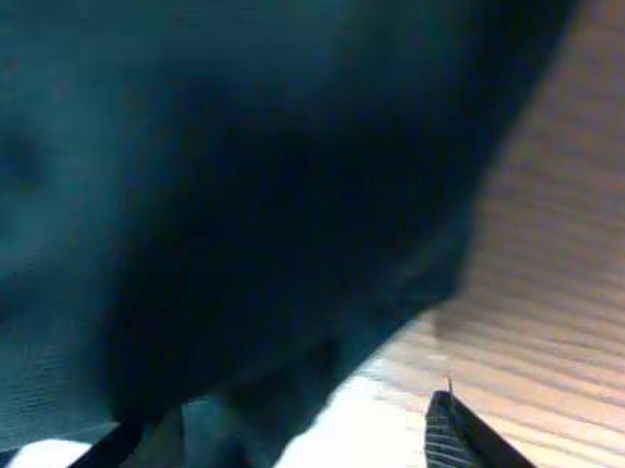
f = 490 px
The remaining forward travel before the fingers are even with the dark cloth @ x=156, y=169 is 2 centimetres.
The alignment correction needed for the dark cloth @ x=156, y=169 in the gripper's frame is 3 centimetres to the left and 5 centimetres up.
